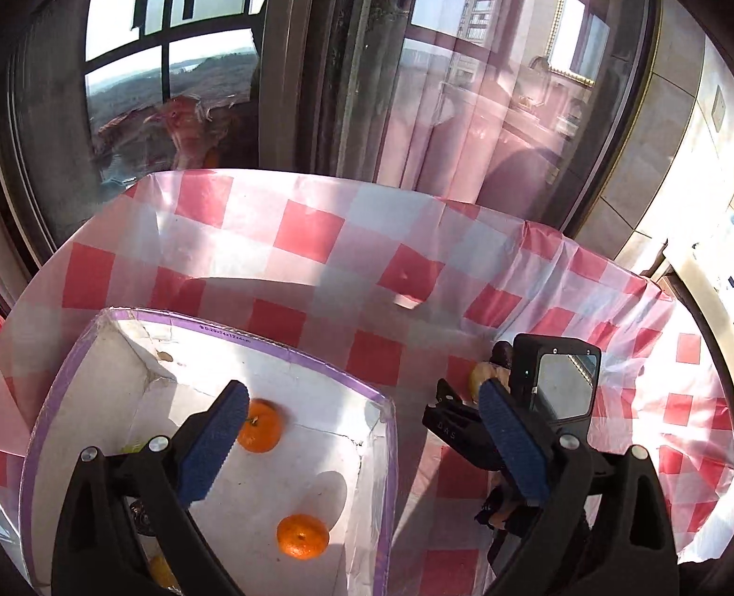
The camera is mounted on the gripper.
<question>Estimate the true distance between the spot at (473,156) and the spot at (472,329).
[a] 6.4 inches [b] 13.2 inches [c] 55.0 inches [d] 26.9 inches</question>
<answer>b</answer>
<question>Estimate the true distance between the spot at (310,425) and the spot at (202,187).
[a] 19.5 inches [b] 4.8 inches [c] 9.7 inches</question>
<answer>c</answer>
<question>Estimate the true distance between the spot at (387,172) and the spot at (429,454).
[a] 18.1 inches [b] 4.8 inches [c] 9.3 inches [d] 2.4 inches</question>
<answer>a</answer>
